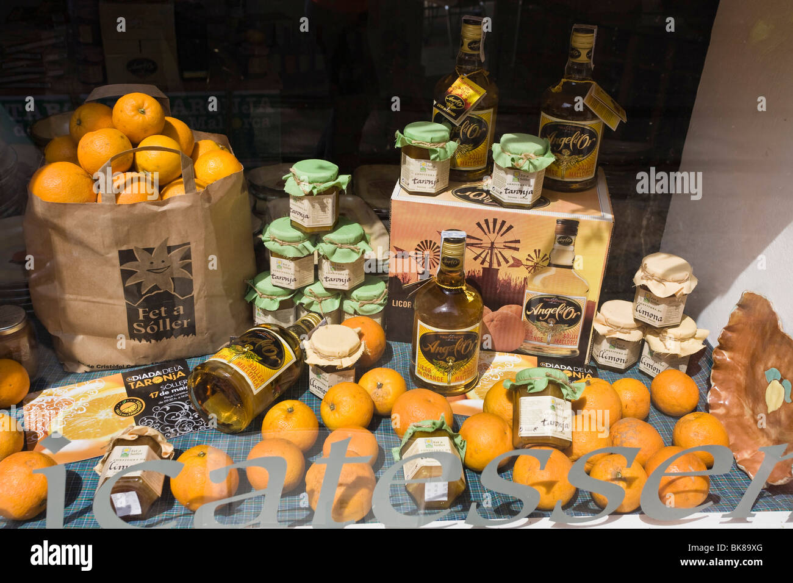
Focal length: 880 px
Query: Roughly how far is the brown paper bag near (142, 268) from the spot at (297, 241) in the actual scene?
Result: The straight-line distance between the brown paper bag near (142, 268) and the spot at (297, 241) is 0.23 metres.
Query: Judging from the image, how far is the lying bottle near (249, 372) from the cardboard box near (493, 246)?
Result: The lying bottle near (249, 372) and the cardboard box near (493, 246) are 0.42 metres apart.
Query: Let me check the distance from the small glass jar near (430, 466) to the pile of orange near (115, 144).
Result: In the real scene, the small glass jar near (430, 466) and the pile of orange near (115, 144) are separated by 0.67 metres, point to point.
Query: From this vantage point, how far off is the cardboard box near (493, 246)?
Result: Seen from the camera, the cardboard box near (493, 246) lies at a depth of 1.34 metres.
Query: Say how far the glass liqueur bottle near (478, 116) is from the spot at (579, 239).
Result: The straight-line distance between the glass liqueur bottle near (478, 116) and the spot at (579, 239) is 0.25 metres.
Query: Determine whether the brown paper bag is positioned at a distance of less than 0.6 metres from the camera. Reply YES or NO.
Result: NO
